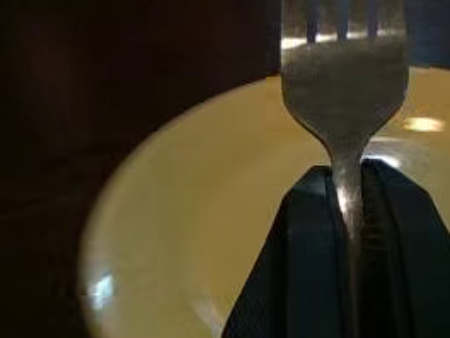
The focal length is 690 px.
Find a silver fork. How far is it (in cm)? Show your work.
Position in the image: (343, 77)
Endpoints: (282, 66), (406, 66)
Size in pixels = 406 − 282 = 124 px
True size ≈ 2.3 cm
Depth = focal length × true size / size in pixels = 690 × 2.3 / 124 = 12.8 cm
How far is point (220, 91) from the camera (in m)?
0.348
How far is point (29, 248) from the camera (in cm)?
25.9
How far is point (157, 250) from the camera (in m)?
0.235
